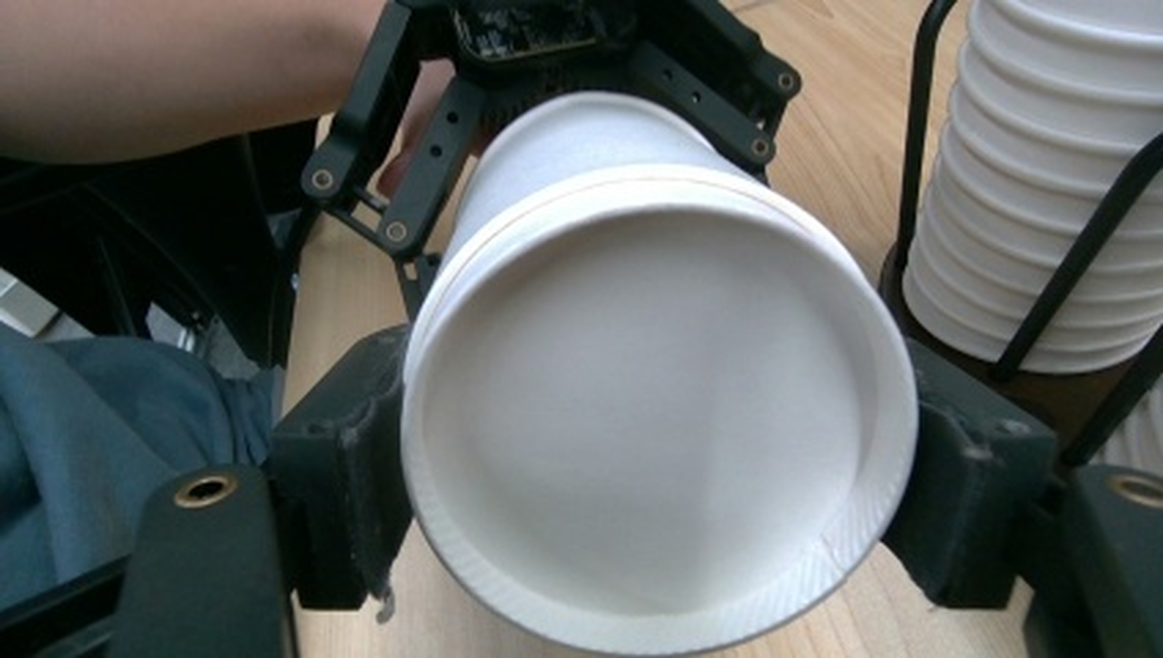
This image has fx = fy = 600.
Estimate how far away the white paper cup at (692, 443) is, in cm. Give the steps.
Actual size ~ 6.3 cm
Edge pixels: (447, 263), (856, 563)
Size in pixels = sqrt((856 - 447)**2 + (563 - 263)**2) = 507 px
Distance = focal length * actual size / size in pixels = 600 * 6.3 / 507 = 7.5 cm
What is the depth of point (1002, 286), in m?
0.20
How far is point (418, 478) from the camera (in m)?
0.07
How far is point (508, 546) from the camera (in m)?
0.08
